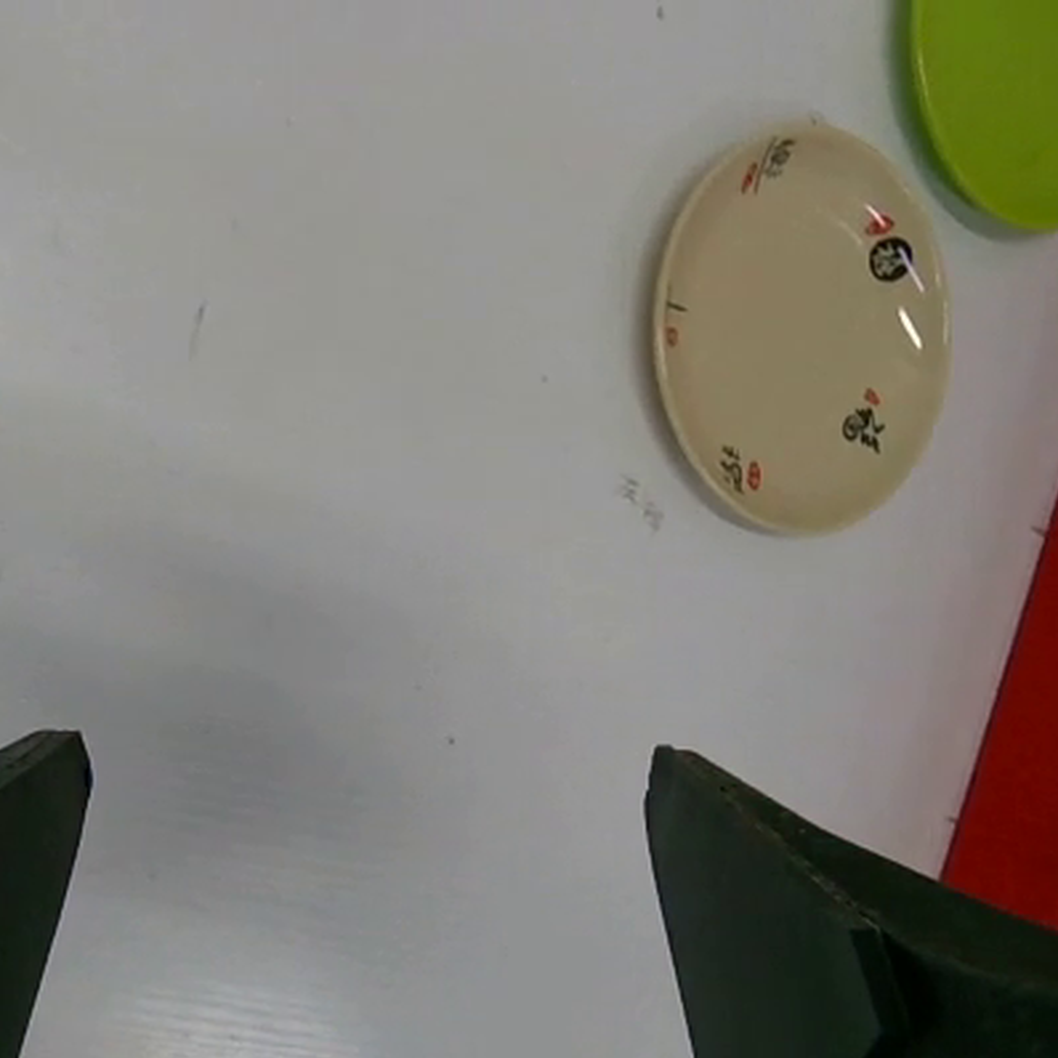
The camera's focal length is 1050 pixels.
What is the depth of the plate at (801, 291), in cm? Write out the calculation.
Physical size ≈ 15.1 cm
Edge pixels: (801, 126), (801, 532)
Size in the image = 532 - 126 = 406 px
Depth = focal length × physical size / size in the image = 1050 × 15.1 / 406 = 39.1 cm
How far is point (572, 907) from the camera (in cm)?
39.9
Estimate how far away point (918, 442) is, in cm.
43.0
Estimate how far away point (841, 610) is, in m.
0.443
